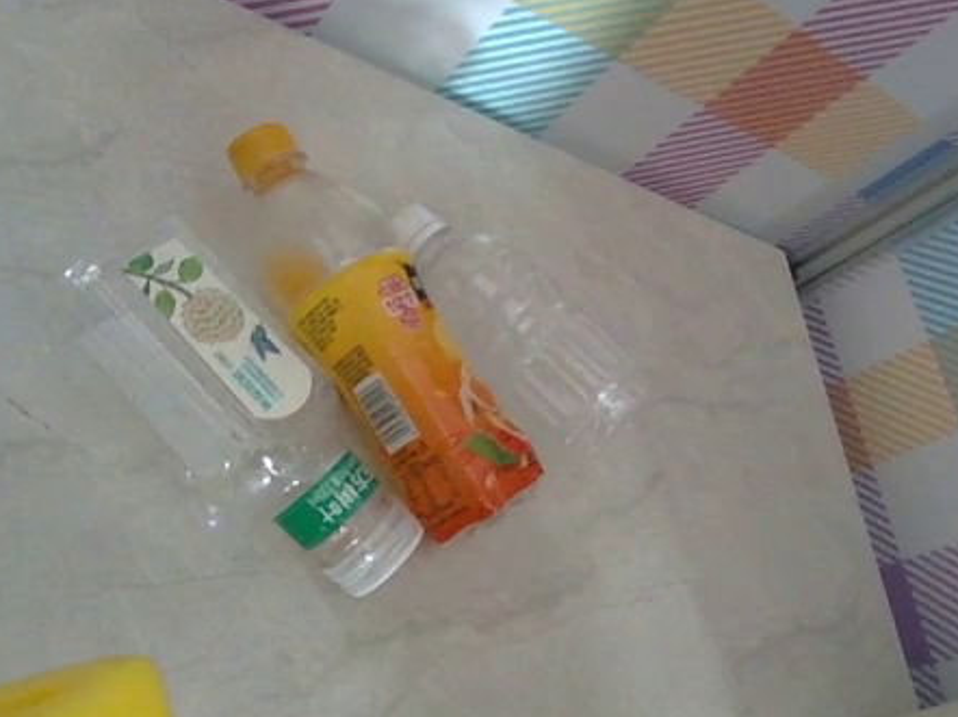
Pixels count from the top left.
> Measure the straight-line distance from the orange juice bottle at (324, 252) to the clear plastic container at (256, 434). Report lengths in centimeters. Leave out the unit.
9.8
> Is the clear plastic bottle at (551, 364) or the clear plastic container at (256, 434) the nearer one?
clear plastic container
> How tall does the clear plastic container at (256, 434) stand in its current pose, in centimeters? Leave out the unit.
5.9
